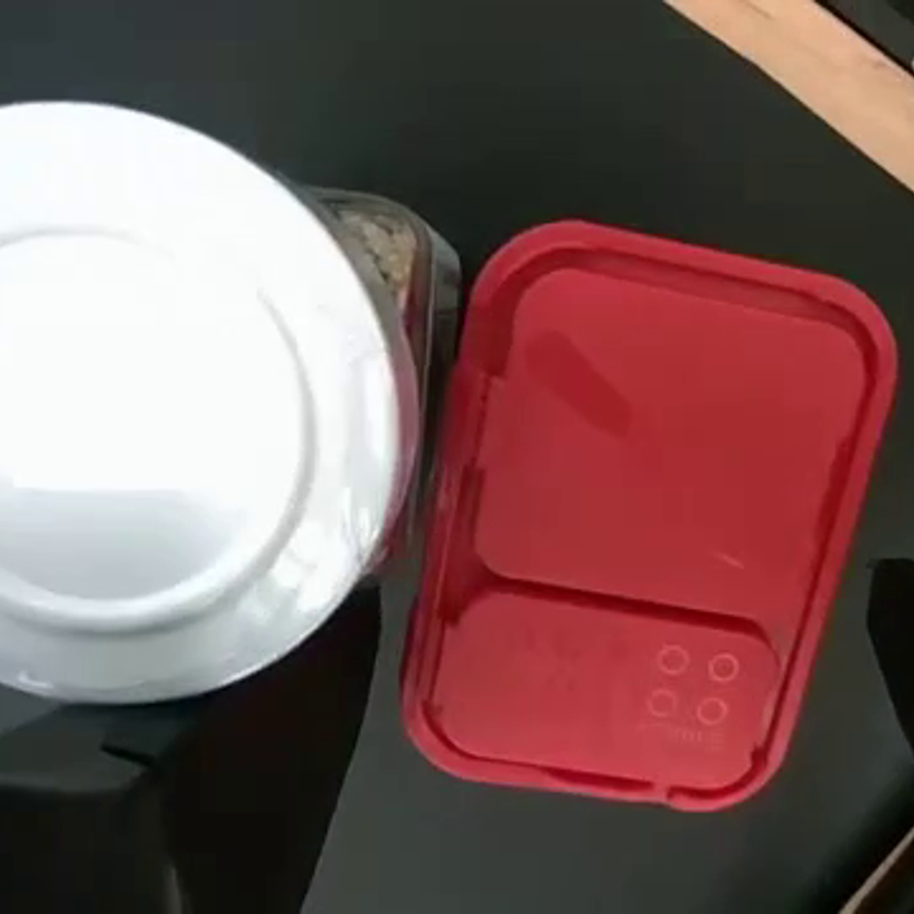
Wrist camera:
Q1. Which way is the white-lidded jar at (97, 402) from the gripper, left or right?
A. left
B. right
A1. A

